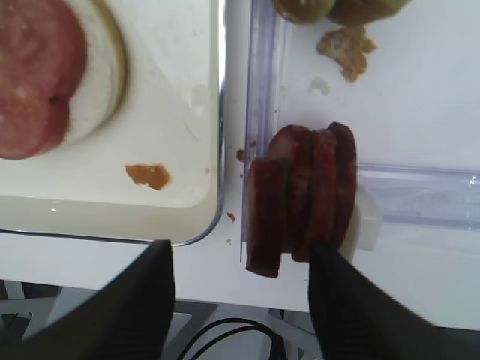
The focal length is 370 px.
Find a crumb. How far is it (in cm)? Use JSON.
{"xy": [346, 45], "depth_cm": 17.7}
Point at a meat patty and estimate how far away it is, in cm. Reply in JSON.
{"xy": [267, 178], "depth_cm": 13.6}
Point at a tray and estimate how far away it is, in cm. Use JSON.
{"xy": [73, 190], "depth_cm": 22.3}
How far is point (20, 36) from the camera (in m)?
0.168
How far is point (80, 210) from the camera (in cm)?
22.1
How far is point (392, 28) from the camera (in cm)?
17.2
